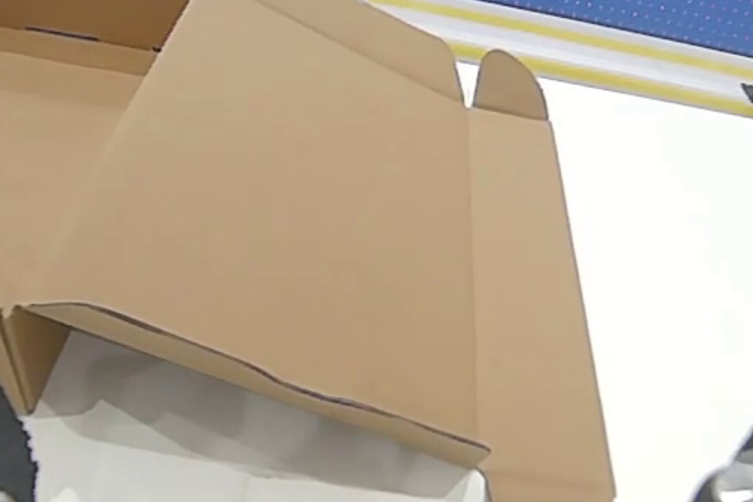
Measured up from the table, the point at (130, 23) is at 0.019 meters.
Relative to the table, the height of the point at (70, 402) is 0.000 meters.
